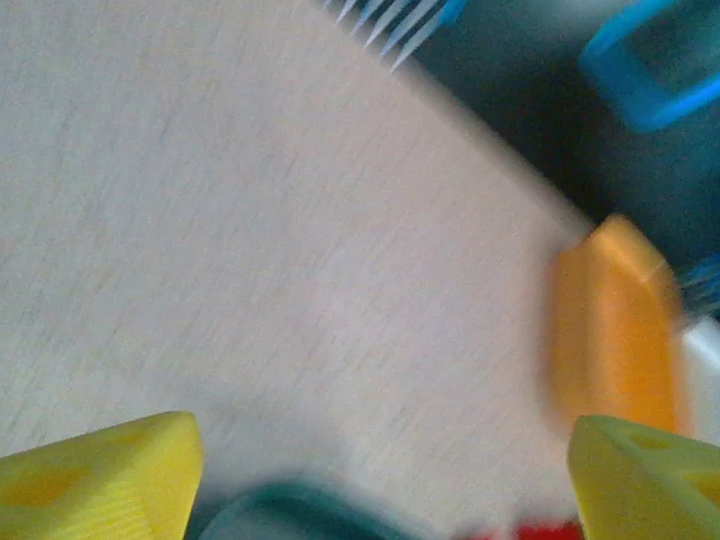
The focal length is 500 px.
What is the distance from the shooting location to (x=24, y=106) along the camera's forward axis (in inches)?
10.95

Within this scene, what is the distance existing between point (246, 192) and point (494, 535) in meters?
0.32

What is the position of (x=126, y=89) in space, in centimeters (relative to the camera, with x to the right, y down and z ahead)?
(-15.0, -11.6, 31.8)

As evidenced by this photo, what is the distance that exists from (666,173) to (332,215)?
1.375ft

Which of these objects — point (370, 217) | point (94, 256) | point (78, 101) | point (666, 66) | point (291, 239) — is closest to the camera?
point (94, 256)

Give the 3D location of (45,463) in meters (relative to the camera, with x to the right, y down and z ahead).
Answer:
(-0.046, 0.028, 0.073)

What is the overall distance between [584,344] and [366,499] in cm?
28.1

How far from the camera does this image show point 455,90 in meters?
0.53

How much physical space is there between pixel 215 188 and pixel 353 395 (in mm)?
171

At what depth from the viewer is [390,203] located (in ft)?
1.43

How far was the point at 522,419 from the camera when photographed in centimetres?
44.9

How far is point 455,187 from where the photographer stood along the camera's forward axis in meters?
0.50

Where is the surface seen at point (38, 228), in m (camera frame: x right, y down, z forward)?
(-0.169, -0.022, 0.263)

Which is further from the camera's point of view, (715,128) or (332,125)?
(715,128)

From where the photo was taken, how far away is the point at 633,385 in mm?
541

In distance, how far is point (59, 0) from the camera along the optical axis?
1.016 ft

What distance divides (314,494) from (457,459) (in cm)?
16.4

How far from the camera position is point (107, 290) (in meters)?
0.27

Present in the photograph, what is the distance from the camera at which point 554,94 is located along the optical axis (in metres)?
0.51

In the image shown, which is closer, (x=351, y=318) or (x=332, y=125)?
(x=351, y=318)

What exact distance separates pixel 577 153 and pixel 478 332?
266 millimetres

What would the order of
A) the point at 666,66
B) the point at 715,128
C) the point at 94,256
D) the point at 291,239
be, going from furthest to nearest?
the point at 715,128 > the point at 666,66 > the point at 291,239 > the point at 94,256

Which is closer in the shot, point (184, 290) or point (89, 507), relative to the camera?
point (89, 507)
